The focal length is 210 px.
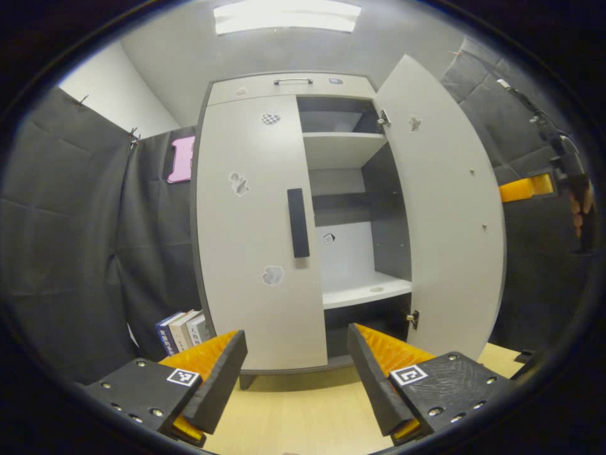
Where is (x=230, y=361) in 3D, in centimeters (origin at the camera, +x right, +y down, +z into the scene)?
(-4.5, 9.6, 9.6)

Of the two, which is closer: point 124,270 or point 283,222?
point 283,222

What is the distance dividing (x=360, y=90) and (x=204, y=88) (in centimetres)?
229.9

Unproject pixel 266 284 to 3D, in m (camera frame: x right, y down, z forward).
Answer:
(-0.076, 0.135, 0.406)

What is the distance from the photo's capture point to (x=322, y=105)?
0.53 metres

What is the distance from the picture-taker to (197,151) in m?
0.43

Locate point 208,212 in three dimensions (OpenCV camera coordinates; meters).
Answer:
(-0.209, -0.038, 0.413)

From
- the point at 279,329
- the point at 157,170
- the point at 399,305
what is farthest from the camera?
the point at 157,170

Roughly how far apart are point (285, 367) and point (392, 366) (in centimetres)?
44.5

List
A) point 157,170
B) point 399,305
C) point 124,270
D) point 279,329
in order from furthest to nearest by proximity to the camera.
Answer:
point 157,170
point 124,270
point 399,305
point 279,329

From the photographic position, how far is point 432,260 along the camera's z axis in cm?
37.4

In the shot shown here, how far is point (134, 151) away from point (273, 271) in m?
1.25

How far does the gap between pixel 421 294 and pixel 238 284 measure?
43.5cm

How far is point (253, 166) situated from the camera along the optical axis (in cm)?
43.2

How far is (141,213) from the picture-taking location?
0.85 metres

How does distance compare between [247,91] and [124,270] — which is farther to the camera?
[124,270]

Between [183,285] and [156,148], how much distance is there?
96.7cm

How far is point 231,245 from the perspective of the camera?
0.41 meters

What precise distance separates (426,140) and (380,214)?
34.0cm

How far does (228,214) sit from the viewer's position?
416 millimetres

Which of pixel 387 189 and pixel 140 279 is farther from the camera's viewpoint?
pixel 140 279

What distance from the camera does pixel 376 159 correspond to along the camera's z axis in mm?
587

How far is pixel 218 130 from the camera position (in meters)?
0.44
